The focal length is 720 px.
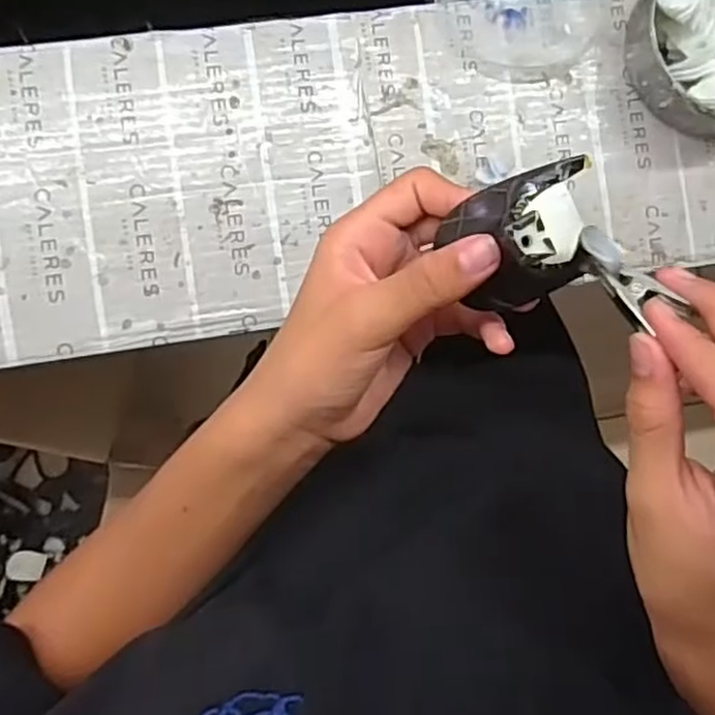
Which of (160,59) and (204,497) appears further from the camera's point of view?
(160,59)

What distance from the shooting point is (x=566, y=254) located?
283mm

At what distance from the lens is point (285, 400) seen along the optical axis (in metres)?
0.313

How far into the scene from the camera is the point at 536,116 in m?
0.456

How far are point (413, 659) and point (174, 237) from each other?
0.295 meters

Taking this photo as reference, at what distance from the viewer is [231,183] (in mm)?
460

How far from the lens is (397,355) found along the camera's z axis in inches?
13.38

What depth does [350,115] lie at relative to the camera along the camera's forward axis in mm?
457

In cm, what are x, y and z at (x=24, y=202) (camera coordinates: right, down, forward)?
(-20.3, -9.9, 46.4)

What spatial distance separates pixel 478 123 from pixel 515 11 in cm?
8.1

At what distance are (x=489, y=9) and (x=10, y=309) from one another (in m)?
0.359

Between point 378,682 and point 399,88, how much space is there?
34.3cm

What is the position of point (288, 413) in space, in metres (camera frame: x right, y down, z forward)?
(-0.028, 0.022, 0.315)

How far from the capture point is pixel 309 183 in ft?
1.507

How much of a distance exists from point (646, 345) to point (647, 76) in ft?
0.850

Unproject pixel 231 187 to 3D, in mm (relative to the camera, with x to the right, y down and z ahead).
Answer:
(-79, -110, 460)

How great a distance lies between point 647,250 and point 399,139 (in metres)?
0.183

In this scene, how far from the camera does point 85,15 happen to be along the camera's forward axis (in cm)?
53.5

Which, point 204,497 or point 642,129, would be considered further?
point 642,129

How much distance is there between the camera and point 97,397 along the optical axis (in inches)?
44.96

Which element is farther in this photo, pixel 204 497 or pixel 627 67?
pixel 627 67
